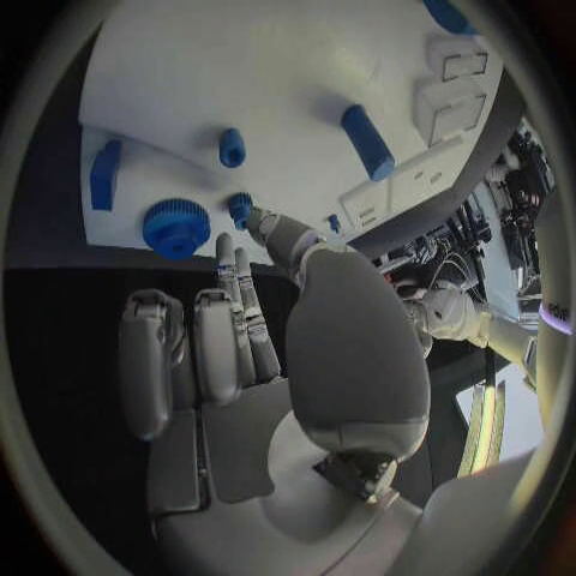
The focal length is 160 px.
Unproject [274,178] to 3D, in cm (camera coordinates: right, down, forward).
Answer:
(-0.7, -6.8, 11.4)

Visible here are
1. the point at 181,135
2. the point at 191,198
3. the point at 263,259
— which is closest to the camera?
the point at 181,135

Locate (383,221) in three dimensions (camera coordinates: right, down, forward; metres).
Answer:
(0.191, -0.102, 0.264)

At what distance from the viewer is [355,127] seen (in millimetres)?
69

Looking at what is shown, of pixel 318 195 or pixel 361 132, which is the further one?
pixel 318 195

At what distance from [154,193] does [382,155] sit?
14.6 cm

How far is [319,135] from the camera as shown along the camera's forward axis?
84 millimetres

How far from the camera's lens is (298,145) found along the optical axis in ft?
0.293

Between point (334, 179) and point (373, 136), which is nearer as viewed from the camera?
point (373, 136)

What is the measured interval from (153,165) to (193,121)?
0.135 ft

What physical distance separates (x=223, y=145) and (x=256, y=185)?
0.178ft

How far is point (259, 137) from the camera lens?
0.250 feet

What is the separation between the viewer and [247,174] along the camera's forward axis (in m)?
0.101

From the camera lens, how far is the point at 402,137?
0.096 metres

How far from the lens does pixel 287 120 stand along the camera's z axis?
0.232 feet

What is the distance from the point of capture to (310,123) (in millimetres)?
74

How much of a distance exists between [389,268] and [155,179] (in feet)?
5.611

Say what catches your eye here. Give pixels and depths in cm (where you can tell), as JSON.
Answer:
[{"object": "larger blue gear", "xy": [175, 227], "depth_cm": 10.9}, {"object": "small blue gear", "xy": [240, 208], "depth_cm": 12.3}, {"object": "blue block", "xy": [105, 174]}]
